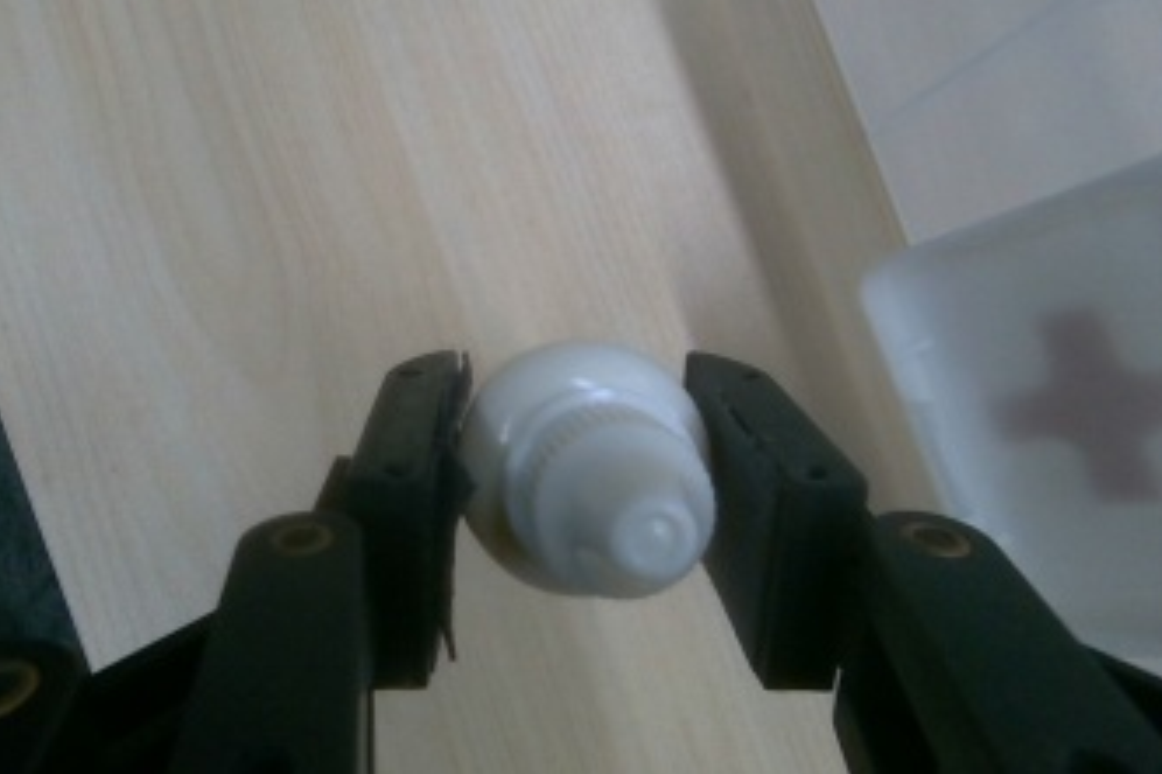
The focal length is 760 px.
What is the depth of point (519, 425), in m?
0.085
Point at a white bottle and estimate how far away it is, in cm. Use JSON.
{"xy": [589, 513], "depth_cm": 7.5}
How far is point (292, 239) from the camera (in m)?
0.177
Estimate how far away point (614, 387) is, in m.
0.087
